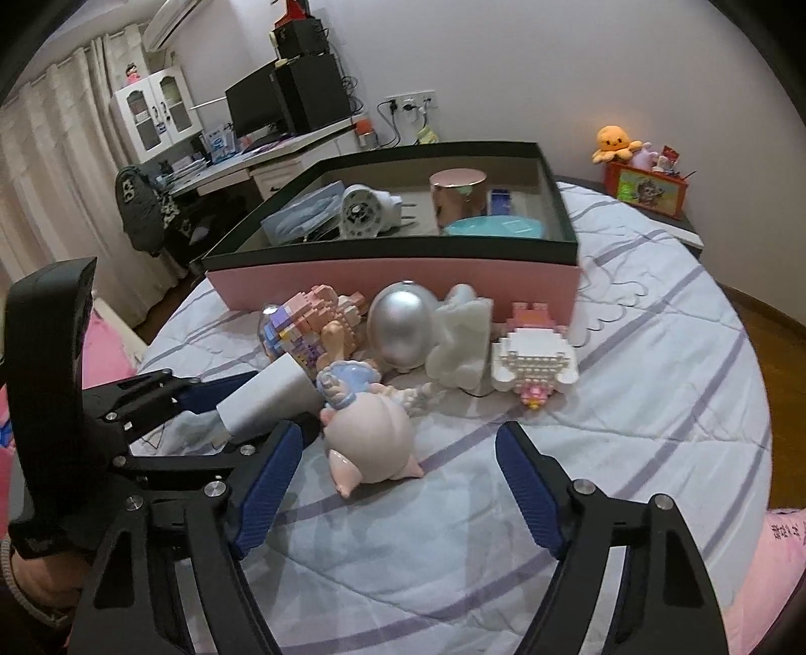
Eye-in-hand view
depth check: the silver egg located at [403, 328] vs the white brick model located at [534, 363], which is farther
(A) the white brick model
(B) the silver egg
(B)
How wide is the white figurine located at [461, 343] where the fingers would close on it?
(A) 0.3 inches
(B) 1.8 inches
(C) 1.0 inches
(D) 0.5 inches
(C)
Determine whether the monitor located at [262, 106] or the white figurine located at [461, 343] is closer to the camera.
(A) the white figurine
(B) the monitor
(A)
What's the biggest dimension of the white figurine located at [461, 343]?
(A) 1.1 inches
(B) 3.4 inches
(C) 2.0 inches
(C)
